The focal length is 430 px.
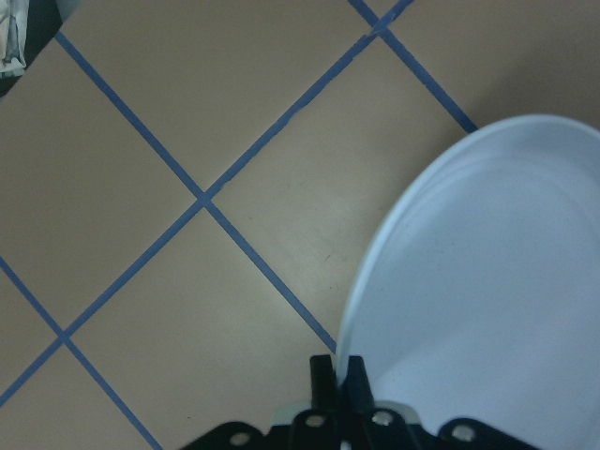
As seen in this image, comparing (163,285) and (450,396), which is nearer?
(450,396)

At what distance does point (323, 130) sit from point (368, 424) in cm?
37.3

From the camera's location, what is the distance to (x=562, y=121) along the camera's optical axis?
0.670 feet

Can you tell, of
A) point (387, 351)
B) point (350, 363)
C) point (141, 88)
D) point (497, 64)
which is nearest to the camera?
point (350, 363)

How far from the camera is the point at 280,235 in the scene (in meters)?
0.469

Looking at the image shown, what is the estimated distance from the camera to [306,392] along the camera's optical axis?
480 millimetres

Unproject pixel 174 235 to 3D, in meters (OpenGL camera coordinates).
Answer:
(-0.143, -0.010, -0.487)

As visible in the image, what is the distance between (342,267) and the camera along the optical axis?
462 mm

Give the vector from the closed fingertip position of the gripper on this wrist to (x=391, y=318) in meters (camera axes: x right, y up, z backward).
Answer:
(0.028, 0.015, -0.040)

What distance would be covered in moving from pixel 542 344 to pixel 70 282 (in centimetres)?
49.0

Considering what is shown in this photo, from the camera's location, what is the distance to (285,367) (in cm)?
48.1

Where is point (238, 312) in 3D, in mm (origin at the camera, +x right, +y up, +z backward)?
(-71, -96, -484)

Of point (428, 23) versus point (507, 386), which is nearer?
point (507, 386)

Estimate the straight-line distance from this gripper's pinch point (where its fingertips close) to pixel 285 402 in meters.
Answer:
0.354

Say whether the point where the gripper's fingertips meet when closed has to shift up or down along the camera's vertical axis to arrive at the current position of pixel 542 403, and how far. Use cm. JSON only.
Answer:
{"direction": "down", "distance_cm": 3.3}

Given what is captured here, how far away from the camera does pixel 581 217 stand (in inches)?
8.57

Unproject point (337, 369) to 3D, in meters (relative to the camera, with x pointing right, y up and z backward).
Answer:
(0.012, -0.049, -0.148)

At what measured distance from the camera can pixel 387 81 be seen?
1.435ft

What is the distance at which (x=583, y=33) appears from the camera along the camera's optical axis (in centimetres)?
40.6

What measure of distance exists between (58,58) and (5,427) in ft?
1.497

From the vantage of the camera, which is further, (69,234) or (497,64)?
(69,234)

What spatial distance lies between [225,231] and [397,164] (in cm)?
19.8

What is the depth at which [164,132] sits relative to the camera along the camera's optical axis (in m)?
0.479

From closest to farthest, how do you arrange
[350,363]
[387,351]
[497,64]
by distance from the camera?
[350,363]
[387,351]
[497,64]

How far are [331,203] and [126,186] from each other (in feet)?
0.764

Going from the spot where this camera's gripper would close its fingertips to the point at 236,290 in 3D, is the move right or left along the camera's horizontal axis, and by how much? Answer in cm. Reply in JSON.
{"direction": "left", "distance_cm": 8.5}

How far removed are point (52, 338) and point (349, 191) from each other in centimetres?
39.4
